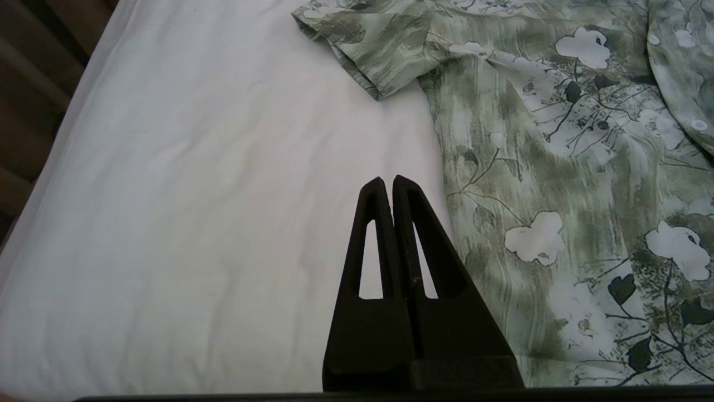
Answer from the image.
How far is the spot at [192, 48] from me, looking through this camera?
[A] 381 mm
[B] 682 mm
A
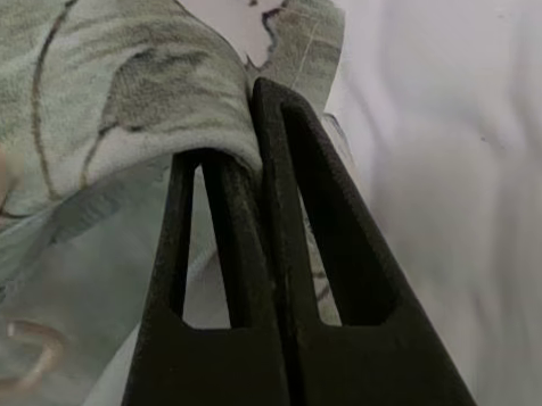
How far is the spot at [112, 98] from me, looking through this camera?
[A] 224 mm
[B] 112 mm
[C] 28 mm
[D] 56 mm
B
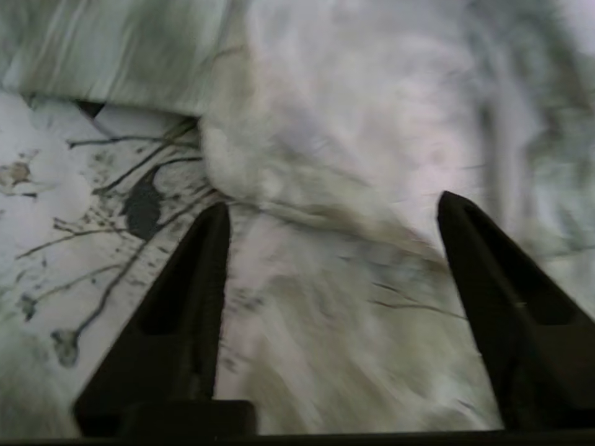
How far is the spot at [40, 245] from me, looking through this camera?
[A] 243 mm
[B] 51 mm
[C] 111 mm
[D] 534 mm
C
